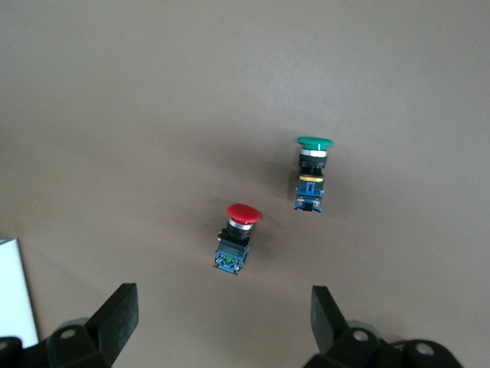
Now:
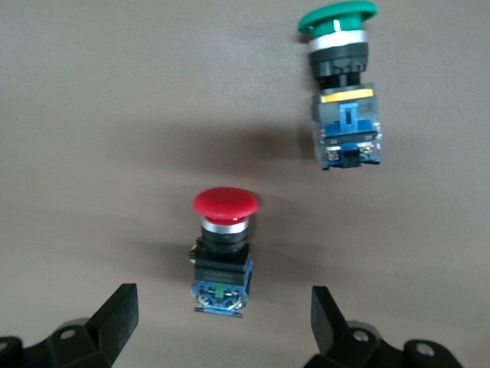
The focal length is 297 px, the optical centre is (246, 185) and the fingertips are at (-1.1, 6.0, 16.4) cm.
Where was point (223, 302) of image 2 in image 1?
[229, 264]
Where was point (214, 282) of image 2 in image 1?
[227, 252]
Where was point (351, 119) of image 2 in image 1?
[311, 189]
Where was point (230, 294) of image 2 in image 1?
[234, 261]
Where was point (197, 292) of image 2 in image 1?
[217, 256]
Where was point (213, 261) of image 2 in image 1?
[230, 242]
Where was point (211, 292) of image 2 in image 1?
[224, 258]
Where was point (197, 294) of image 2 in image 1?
[217, 257]
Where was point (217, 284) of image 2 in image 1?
[229, 254]
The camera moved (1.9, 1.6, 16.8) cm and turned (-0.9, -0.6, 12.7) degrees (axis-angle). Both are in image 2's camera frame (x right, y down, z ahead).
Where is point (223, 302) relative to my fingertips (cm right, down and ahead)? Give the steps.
In image 1: (229, 264)
Lens distortion: small
Without the rotation = (229, 264) rotated by (0.9, 0.6, -12.7) degrees = (249, 260)
Parallax in y = 260 - 302 = -42 px
Pixels from centre = 260 - 185 = 75 px
Depth = (focal length · move down - pixels from centre · move ahead) / parallax = (297 · 1.6 - 75 · 16.8) / (-42) = (475.2 - 1260) / (-42) = -784.8 / (-42) = 18.7 cm
Right of the camera = (x - centre x) · depth / focal length = (223 - 246) · 18.7 / 297 = -1.4 cm
Down from the camera = (y - centre y) · depth / focal length = (302 - 185) · 18.7 / 297 = 7.4 cm
From the fingertips = (right, down, depth) - fingertips = (-1.4, 7.4, 18.7) - (-1.1, 6.0, 16.4) = (-0.3, 1.4, 2.3) cm
Between the fingers? no
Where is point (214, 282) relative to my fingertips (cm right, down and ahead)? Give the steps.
In image 1: (227, 252)
Lens distortion: small
Without the rotation = (227, 252) rotated by (0.9, 0.6, -12.7) degrees = (245, 249)
Parallax in y = 249 - 282 = -33 px
Pixels from centre = 249 - 185 = 64 px
Depth = (focal length · move down - pixels from centre · move ahead) / parallax = (297 · 1.6 - 64 · 16.8) / (-33) = (475.2 - 1075.2) / (-33) = -600 / (-33) = 18.2 cm
Right of the camera = (x - centre x) · depth / focal length = (214 - 246) · 18.2 / 297 = -2.0 cm
Down from the camera = (y - centre y) · depth / focal length = (282 - 185) · 18.2 / 297 = 5.9 cm
From the fingertips = (right, down, depth) - fingertips = (-2.0, 5.9, 18.2) - (-1.1, 6.0, 16.4) = (-0.9, -0.1, 1.8) cm
Between the fingers? no
